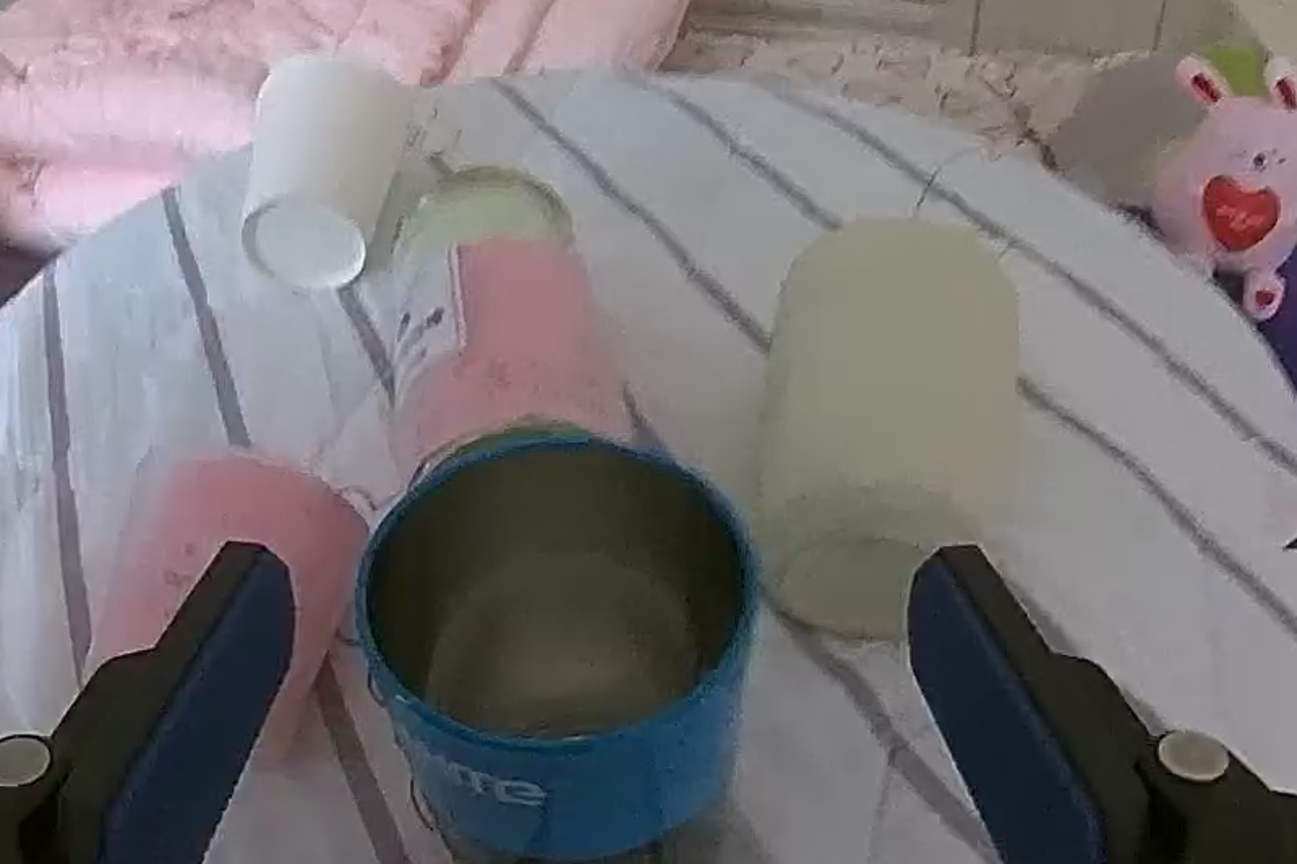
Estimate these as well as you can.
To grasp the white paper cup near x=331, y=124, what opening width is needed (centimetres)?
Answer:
6.0
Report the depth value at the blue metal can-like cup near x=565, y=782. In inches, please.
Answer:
5.4
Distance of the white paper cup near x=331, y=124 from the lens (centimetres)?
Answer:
39.9
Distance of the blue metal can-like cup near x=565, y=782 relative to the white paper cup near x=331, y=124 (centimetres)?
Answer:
31.7
